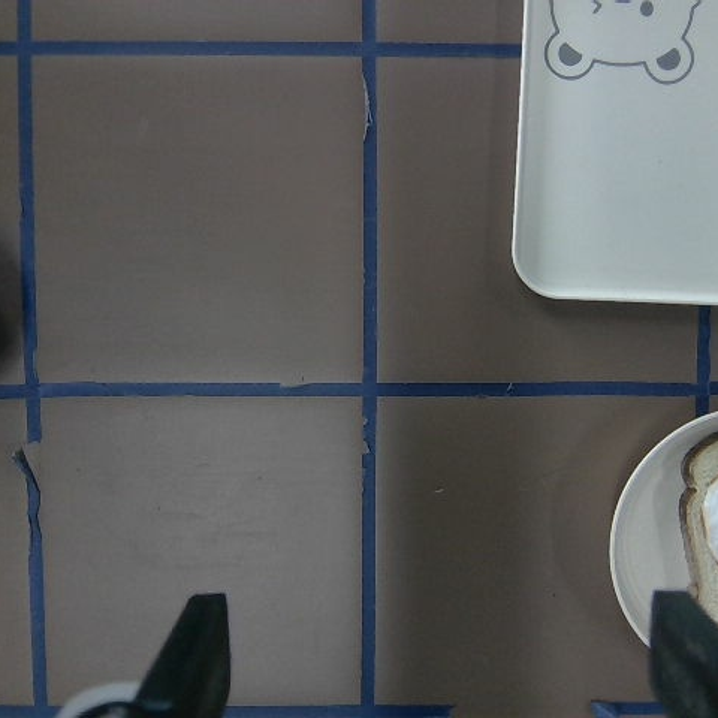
From the hand's current position, the tray at x=685, y=171 is to the right.
From the lens, the tray at x=685, y=171 is about 48.8 cm away.
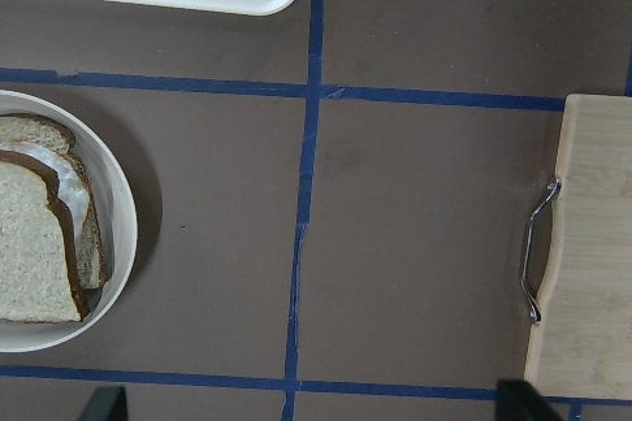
From the hand's current position, the cutting board at x=602, y=342 is to the right.
From the lens, the cutting board at x=602, y=342 is about 47.0 cm away.
